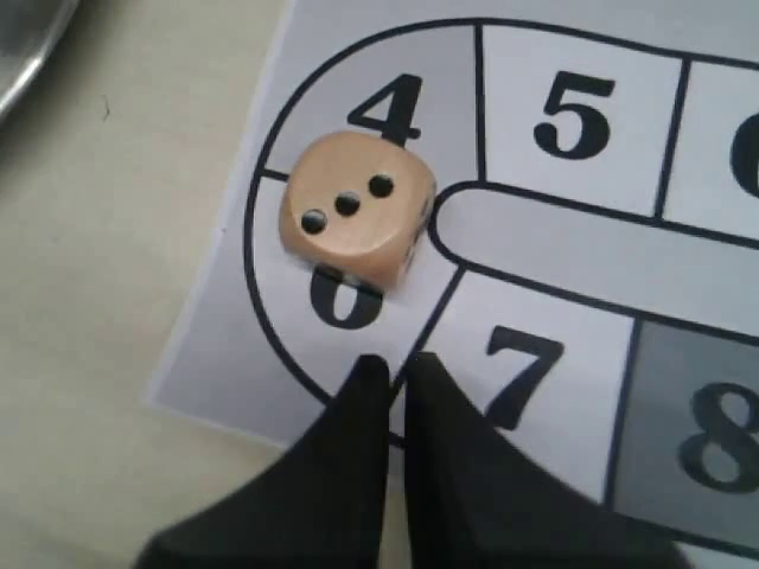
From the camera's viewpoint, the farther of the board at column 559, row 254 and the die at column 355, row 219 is the board.
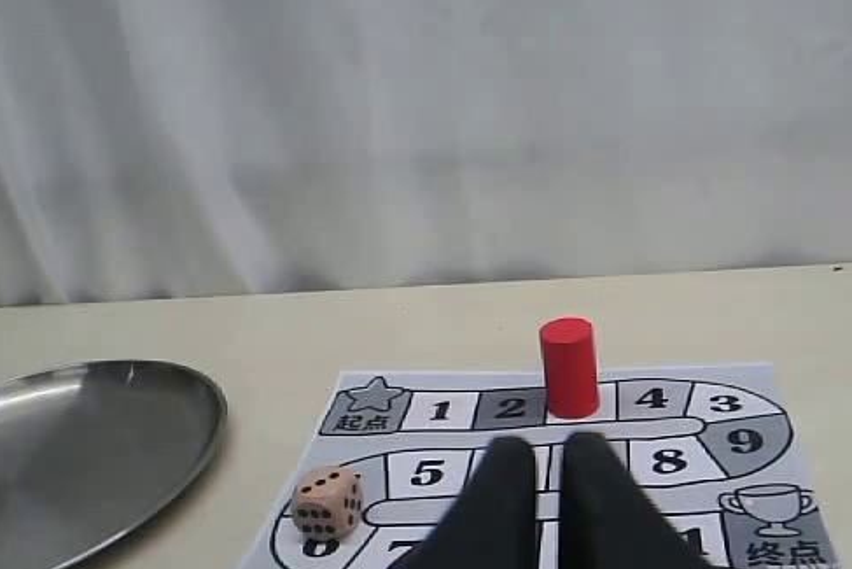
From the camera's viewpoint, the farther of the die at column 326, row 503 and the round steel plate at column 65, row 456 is the round steel plate.
